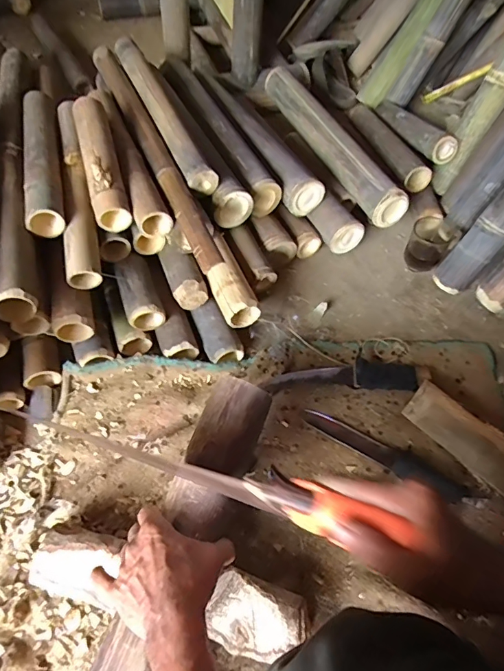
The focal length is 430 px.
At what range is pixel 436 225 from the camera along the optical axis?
86.2 cm

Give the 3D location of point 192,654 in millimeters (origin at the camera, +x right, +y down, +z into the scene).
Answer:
(-47, 251, 341)

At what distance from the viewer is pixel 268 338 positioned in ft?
2.516

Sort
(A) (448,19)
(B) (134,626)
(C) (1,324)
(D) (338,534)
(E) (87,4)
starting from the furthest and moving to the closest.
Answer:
(E) (87,4)
(A) (448,19)
(C) (1,324)
(B) (134,626)
(D) (338,534)

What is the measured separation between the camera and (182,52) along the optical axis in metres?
1.016

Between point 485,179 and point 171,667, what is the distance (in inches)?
34.73

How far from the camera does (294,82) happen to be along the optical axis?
3.312 ft

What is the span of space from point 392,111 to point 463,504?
34.67 inches

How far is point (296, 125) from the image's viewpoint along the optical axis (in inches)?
38.96

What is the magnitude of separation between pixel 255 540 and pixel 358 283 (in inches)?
19.90

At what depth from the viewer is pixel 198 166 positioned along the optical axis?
0.701 meters

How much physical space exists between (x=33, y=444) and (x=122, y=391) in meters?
0.148

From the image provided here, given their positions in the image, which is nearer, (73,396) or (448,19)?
(73,396)

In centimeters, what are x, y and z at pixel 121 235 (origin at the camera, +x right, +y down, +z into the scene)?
(-21.1, -16.2, 70.3)

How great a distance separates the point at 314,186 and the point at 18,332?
1.835 feet

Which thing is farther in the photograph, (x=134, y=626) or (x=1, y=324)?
(x=1, y=324)

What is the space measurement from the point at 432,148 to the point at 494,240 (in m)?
0.283

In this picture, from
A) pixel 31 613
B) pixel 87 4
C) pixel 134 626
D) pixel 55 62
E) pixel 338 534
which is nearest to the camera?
pixel 338 534

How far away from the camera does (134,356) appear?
703 millimetres

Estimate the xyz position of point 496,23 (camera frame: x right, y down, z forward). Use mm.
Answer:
(678, -867, 1205)

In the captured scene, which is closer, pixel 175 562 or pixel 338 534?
pixel 338 534

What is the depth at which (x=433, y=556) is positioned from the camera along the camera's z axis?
1.033 feet

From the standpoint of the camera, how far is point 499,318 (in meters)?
0.810
